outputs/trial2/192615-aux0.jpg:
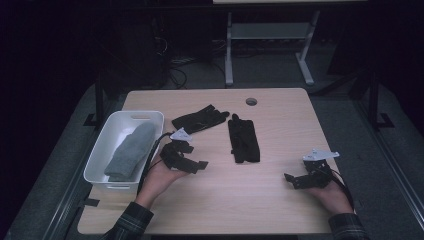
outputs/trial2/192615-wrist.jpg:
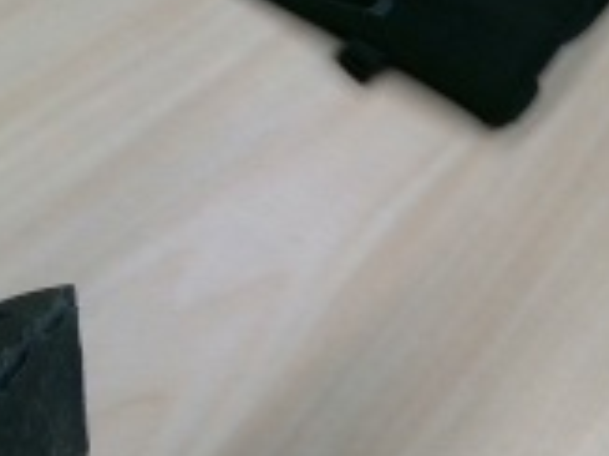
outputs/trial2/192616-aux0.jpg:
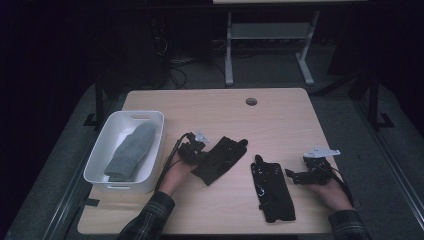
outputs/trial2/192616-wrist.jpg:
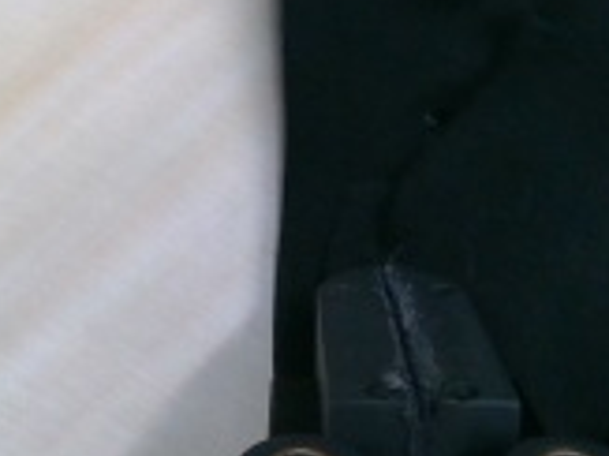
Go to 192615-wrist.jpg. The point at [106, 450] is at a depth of 6.9 inches.
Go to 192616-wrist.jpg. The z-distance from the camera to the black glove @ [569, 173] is 4.6 inches.
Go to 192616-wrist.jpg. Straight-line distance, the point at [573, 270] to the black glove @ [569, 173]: 0.6 inches.
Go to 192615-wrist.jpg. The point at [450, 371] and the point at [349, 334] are 1.0 inches apart.
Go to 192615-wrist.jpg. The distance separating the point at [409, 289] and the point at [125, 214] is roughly 2.9 inches.
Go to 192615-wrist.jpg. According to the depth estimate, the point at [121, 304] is 7.6 inches from the camera.
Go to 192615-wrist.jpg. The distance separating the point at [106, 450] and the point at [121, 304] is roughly 1.4 inches.
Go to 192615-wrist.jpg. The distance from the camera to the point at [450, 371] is 7.8 inches.
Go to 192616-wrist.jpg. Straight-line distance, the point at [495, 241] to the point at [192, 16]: 2.7 inches.
